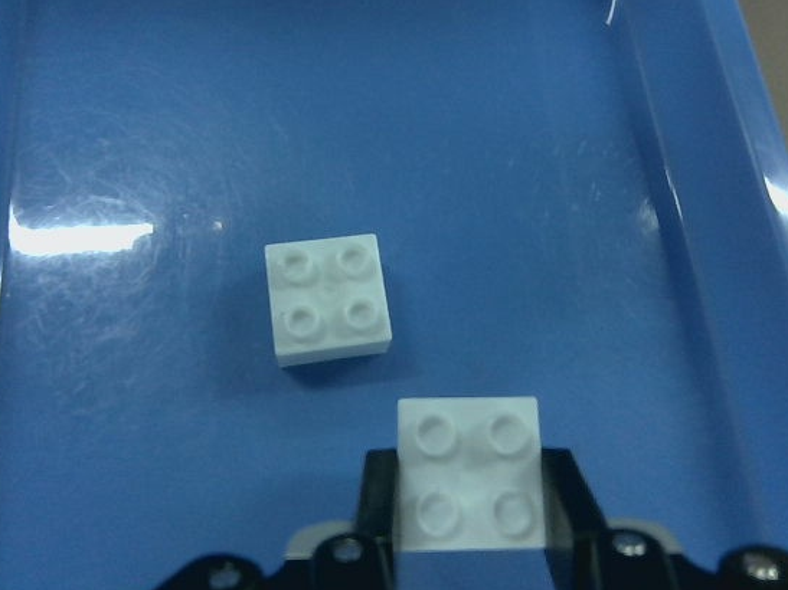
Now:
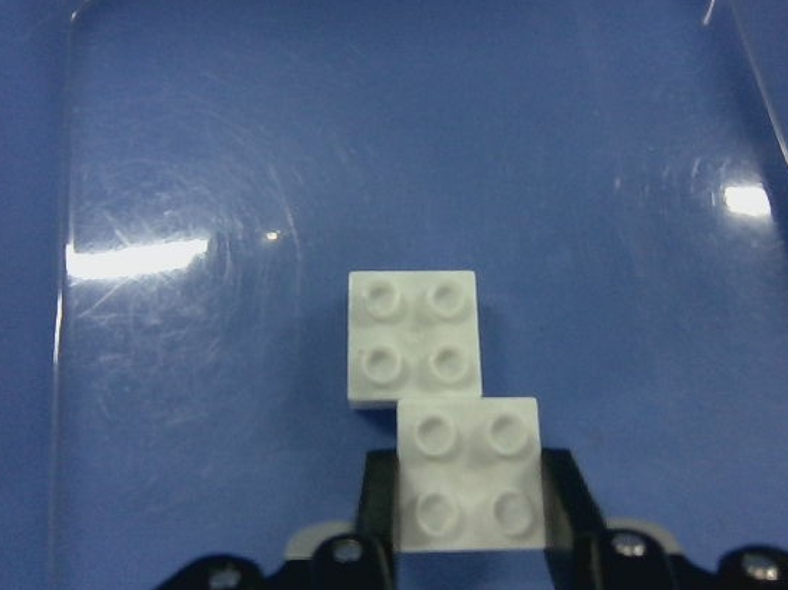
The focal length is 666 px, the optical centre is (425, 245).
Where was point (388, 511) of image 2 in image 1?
on the gripper
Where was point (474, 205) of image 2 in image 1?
[387, 170]
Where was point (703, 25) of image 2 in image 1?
[605, 25]
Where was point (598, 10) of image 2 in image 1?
[510, 7]
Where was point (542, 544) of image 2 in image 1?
on the gripper
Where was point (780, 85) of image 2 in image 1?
[659, 83]
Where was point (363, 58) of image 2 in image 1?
[297, 34]
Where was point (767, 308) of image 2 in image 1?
[631, 272]
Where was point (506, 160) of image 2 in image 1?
[418, 133]
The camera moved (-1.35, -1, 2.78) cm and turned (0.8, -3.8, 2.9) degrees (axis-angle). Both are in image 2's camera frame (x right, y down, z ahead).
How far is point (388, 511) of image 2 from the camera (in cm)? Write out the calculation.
Match in image 1: it moves with the camera, so can't triangulate
Depth ~ 12.8 cm
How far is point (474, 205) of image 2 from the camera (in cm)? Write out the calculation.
Match in image 1: (387, 170)
Lens distortion: small
Without the rotation = (387, 170) rotated by (-0.8, 3.8, -2.9) degrees = (428, 180)
Shift in x = 428 - 474 = -46 px
Pixels from centre = 428 - 425 = 3 px
Depth = (focal length * move right - pixels from centre * move ahead) / shift = (666 * (-1.35) - 3 * 2.78) / (-46) = (-899.1 - 8.34) / (-46) = -907.44 / (-46) = 19.7 cm
